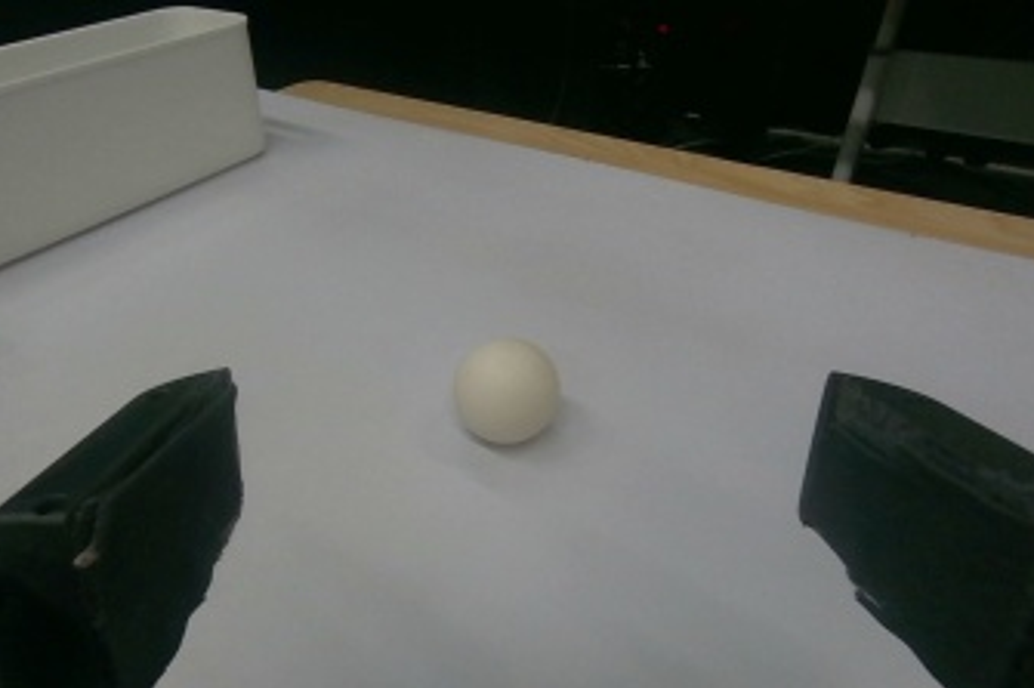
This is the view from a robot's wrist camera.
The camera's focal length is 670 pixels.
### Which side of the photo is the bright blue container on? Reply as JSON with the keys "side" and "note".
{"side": "left", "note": "The container is white, not bright blue."}

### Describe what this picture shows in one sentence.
Two dark gripper fingers reach over a white-covered table with a small off-white ball between them, a white container at the upper left, and a wooden edge along the far side.

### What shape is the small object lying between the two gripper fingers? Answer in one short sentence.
It is round, like a sphere.

### How wide do my fingers need to spread to hold the ball near (507, 393)? [cm]
Approximately 4.0 cm

